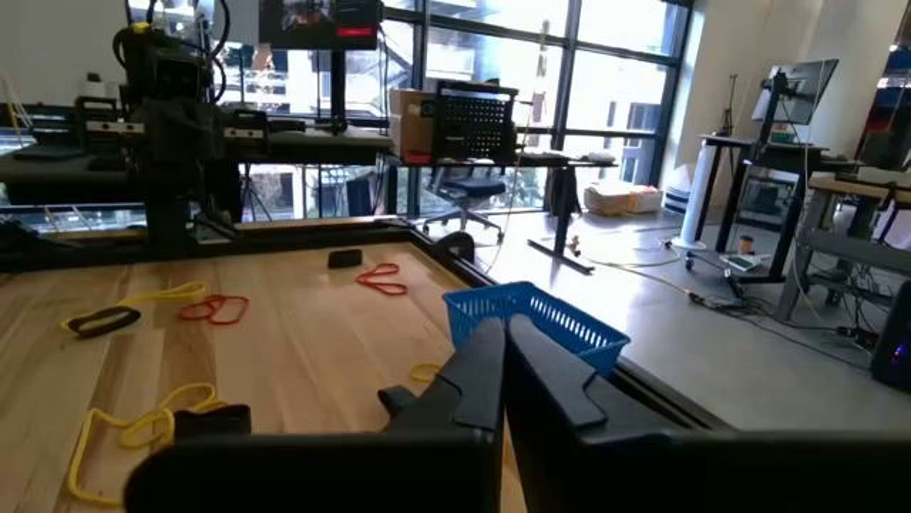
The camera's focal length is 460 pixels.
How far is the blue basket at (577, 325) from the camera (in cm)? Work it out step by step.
True span ≈ 16.9 cm
Opposite edges: (448, 307), (628, 340)
Span in pixels = √((628 - 448)² + (340 - 307)²) = 183 px
Distance = focal length · true span / span in pixels = 460 · 16.9 / 183 = 42.5 cm
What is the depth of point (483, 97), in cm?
226.7
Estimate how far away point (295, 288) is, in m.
0.594
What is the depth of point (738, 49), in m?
4.191
